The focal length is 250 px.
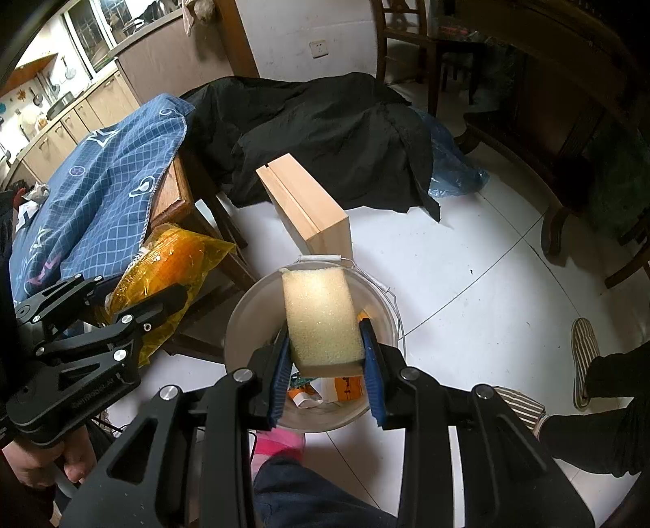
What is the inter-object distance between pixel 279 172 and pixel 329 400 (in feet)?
1.49

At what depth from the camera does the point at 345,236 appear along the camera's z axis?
45.2 cm

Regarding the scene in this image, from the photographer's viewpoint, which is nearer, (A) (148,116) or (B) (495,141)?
(A) (148,116)

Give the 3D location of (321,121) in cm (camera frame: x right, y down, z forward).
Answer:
(-1.8, -42.9, 64.0)

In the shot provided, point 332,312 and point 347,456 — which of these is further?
point 347,456

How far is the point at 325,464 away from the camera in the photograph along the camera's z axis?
16.81 inches

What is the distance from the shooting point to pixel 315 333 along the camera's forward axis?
0.10 m

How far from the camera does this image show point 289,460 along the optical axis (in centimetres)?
34.6

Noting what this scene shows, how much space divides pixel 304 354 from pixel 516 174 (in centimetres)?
105.8

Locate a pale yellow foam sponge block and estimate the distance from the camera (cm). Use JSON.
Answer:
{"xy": [321, 317], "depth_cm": 10.9}

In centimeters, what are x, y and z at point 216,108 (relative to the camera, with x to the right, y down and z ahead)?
(-40.0, -57.7, 70.1)

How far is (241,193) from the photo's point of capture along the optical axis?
75.2cm

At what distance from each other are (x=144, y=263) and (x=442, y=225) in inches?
27.79

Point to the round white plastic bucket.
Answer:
[244,309]

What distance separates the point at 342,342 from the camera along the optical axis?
0.331 ft

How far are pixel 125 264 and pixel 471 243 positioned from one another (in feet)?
2.43

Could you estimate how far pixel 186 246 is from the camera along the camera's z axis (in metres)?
0.14

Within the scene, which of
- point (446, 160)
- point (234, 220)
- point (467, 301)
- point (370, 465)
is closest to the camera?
point (370, 465)

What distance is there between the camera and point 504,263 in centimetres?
57.3

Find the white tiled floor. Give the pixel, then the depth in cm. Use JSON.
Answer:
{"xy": [467, 284], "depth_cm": 56.7}
